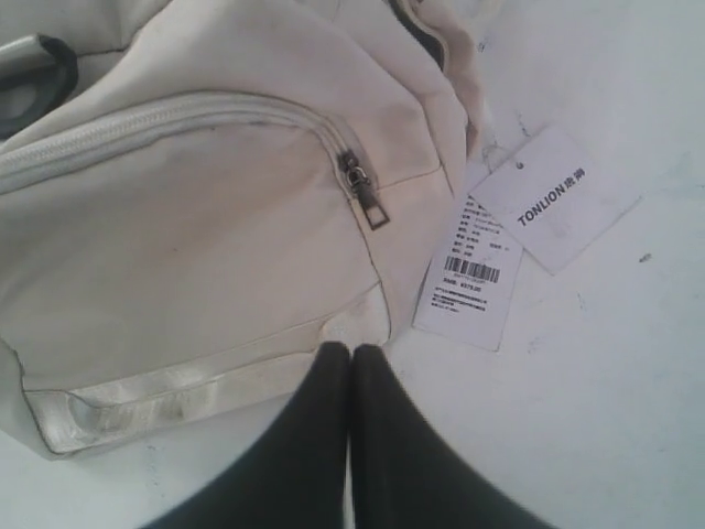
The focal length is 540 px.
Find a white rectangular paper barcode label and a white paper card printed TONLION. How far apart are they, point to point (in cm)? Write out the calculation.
White rectangular paper barcode label: at (468, 281), depth ≈ 31.2 cm
White paper card printed TONLION: at (556, 198), depth ≈ 31.9 cm
Gap in the image plane ≈ 7.1 cm
Depth gap = 31.9 - 31.2 = 0.7 cm
Straight-line distance = √(gap in the image plane² + depth gap²) = √(7.1² + 0.7²) = 7.1 cm
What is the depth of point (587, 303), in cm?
29.6
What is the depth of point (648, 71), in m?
0.335
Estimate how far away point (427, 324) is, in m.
0.308
